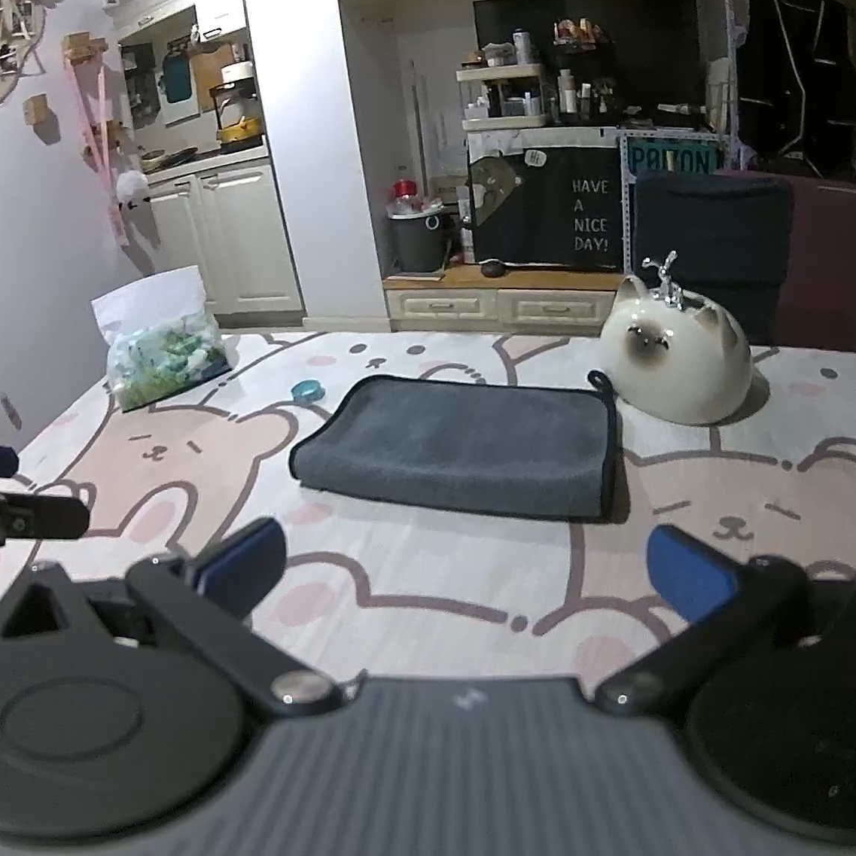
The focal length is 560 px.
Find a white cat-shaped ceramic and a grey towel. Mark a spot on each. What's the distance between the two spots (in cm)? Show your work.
White cat-shaped ceramic: at (675, 353), depth ≈ 51.4 cm
Grey towel: at (525, 452), depth ≈ 51.6 cm
Gap across the image ≈ 17.4 cm
Depth gap = 51.6 − 51.4 = 0.2 cm
Straight-line distance = √(gap across the image² + depth gap²) = √(17.4² + 0.2²) = 17.4 cm
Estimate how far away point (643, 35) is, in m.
1.88
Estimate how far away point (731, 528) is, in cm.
41.8
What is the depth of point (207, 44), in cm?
202.7
